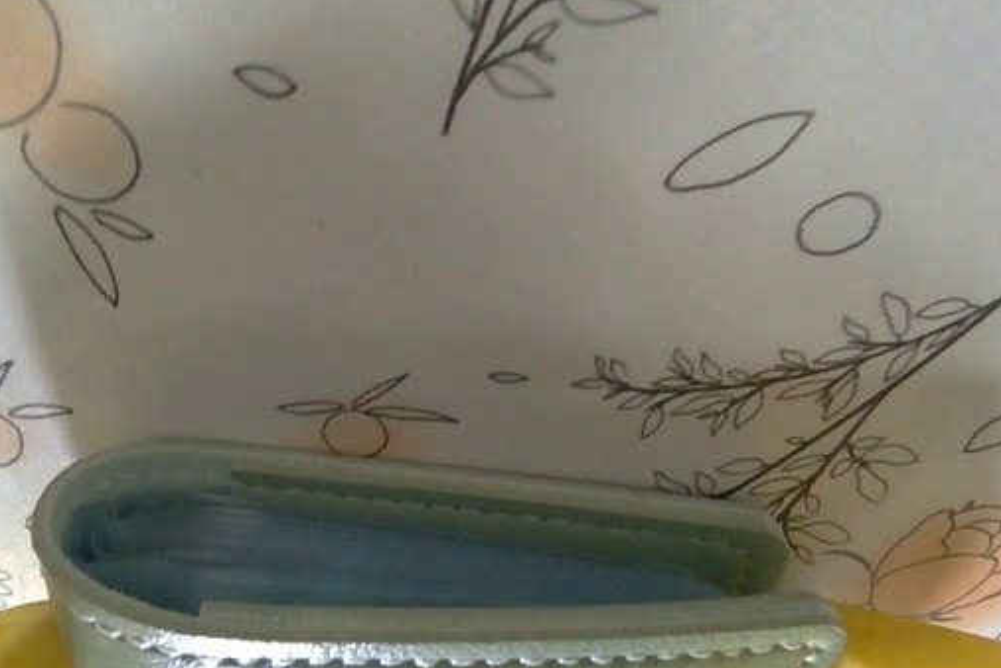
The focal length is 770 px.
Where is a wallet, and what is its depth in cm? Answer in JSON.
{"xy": [310, 633], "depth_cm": 6.7}
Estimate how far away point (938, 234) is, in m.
0.06
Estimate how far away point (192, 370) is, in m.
0.08
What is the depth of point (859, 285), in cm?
6.7
